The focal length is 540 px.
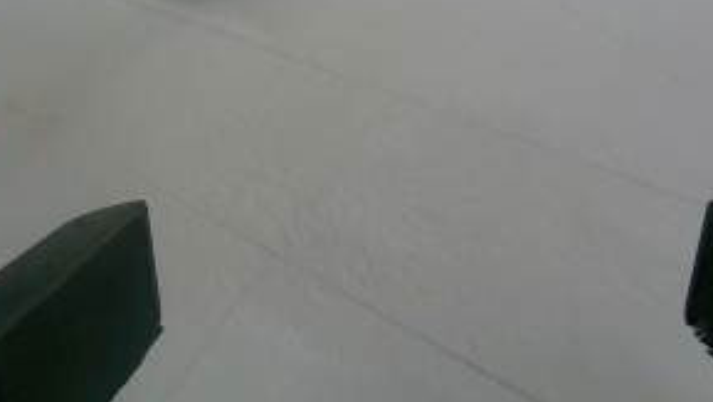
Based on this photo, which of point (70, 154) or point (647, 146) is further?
point (70, 154)

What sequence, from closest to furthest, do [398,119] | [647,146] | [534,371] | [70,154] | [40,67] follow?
[534,371] → [647,146] → [398,119] → [70,154] → [40,67]

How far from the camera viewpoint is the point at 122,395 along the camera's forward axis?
0.196 meters

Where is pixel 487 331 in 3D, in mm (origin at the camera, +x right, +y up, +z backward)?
(45, -45, -186)

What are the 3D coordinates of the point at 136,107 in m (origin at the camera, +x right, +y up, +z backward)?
(-0.111, 0.048, -0.274)

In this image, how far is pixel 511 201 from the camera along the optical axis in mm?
210

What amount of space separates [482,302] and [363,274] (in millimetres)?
45

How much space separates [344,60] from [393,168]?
0.237 ft

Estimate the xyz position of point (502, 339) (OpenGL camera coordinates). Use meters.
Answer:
(0.050, -0.047, -0.184)

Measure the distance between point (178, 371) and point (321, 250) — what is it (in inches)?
2.68

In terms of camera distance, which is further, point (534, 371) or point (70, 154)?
point (70, 154)

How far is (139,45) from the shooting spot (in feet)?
0.984

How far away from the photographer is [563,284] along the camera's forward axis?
189 millimetres

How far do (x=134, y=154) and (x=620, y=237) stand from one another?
0.215 m

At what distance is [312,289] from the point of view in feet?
0.674

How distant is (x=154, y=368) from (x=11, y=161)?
0.473 ft

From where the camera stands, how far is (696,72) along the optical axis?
0.742ft

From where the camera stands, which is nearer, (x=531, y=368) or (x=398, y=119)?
(x=531, y=368)

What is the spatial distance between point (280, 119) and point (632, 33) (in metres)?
0.170

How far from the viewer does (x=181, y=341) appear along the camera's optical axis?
0.204 metres

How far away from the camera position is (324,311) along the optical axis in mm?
200

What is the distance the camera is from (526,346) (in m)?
0.181

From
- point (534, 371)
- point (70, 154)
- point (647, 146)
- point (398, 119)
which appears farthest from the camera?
point (70, 154)
